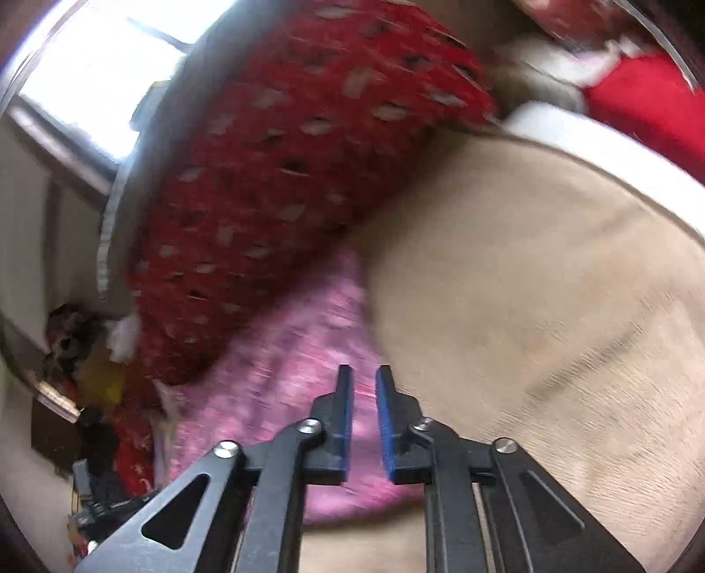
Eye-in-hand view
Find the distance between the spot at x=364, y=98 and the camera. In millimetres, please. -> 273
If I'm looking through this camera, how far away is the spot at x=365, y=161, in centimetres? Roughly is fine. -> 33
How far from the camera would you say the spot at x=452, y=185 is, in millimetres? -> 248
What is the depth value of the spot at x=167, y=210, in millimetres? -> 341
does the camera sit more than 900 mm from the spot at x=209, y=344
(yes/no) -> No.
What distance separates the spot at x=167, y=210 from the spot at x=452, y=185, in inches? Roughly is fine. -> 16
